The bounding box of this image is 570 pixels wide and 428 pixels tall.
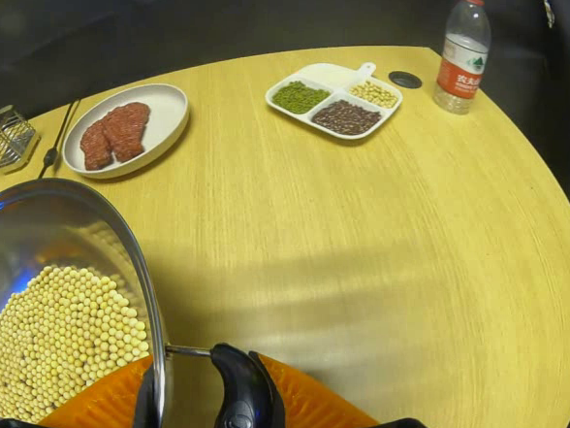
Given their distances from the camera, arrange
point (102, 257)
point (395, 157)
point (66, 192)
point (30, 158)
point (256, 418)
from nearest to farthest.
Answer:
point (256, 418) → point (66, 192) → point (102, 257) → point (395, 157) → point (30, 158)

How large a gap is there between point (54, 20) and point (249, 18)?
384 millimetres

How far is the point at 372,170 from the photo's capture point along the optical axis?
0.34 m

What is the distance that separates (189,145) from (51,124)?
0.37m

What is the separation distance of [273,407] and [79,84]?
0.72m

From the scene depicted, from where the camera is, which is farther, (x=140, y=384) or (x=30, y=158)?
(x=30, y=158)

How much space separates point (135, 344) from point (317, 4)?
64.4 cm

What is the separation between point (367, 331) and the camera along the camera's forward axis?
24.3cm

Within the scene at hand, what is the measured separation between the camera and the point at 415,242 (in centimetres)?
28.8

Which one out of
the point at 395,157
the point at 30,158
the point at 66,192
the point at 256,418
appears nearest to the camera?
the point at 256,418

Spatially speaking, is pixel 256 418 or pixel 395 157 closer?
pixel 256 418

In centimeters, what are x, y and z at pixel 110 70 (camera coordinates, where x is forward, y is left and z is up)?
(50.5, 33.4, 34.7)

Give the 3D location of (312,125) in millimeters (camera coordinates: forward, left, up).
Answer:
(372, -38, 122)

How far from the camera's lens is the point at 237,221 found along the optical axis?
320mm

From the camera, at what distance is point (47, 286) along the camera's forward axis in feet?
0.62

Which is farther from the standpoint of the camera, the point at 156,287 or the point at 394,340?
the point at 156,287

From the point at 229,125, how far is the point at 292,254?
0.23 m

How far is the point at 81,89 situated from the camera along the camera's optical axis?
522 millimetres

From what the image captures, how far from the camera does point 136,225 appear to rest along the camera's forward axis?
0.33 meters

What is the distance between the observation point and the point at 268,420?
0.09 m

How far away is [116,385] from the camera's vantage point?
0.09m

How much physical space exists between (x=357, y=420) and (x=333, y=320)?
0.568 feet

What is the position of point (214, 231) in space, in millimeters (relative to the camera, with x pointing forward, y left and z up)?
(314, 72, -20)
